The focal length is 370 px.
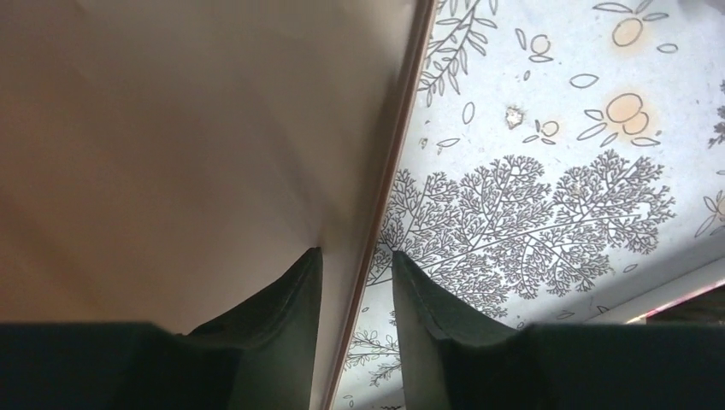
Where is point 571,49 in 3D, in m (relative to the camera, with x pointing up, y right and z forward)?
(0.052, 0.067, 0.117)

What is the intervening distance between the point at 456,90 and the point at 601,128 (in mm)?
53

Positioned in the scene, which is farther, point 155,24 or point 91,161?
point 91,161

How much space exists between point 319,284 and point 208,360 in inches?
2.87

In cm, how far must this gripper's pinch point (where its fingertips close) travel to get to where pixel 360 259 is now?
0.4

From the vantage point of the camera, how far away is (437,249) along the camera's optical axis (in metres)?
0.151

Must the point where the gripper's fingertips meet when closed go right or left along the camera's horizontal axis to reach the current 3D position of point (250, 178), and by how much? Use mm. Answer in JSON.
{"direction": "left", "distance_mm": 41}

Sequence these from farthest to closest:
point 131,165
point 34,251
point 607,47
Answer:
1. point 34,251
2. point 131,165
3. point 607,47

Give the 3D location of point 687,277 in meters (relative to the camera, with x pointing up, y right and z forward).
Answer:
(-0.027, 0.129, 0.145)

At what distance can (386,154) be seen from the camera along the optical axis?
0.441 ft

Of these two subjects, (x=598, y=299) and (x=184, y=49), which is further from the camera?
(x=598, y=299)

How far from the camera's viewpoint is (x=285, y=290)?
0.315 ft

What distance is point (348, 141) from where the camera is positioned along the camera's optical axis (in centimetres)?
13.3

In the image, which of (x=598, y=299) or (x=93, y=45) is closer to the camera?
(x=93, y=45)

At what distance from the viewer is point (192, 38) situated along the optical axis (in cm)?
12.1

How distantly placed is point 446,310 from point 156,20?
5.00 inches

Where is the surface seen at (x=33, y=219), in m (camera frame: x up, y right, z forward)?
(-0.005, -0.140, 0.154)

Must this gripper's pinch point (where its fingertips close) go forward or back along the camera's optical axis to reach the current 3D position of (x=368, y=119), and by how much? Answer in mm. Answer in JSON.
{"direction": "back", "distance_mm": 20}

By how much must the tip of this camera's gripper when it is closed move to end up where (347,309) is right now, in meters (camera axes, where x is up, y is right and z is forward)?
(-0.027, -0.006, 0.016)

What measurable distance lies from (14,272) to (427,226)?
0.188 metres

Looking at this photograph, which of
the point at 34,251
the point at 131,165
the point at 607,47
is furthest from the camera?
the point at 34,251

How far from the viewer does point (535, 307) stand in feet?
0.525

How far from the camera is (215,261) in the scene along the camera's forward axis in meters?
0.157

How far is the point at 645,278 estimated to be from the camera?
0.150 meters

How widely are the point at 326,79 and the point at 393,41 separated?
2.5 cm

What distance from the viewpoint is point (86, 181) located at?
0.144 metres

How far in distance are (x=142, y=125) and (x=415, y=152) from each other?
3.94 inches
